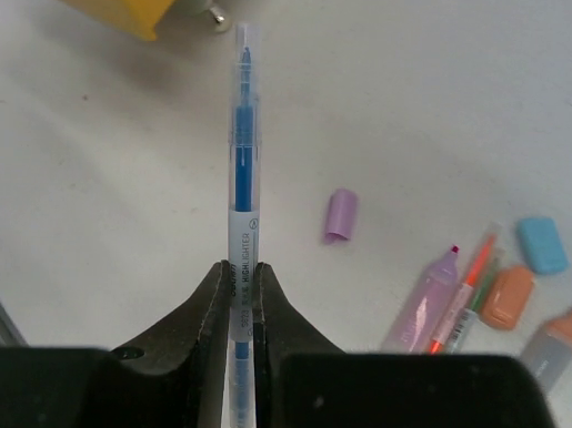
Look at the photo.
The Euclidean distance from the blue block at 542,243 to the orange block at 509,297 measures 47 mm.
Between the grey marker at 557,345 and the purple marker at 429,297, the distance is 87 mm.
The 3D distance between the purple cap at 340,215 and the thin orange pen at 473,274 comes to 109 mm.
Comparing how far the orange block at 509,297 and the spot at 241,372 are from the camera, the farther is the orange block at 509,297.
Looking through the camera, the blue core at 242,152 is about 134 mm away.
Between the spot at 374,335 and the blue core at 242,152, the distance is 247 mm.
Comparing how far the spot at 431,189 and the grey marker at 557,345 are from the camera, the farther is the spot at 431,189.
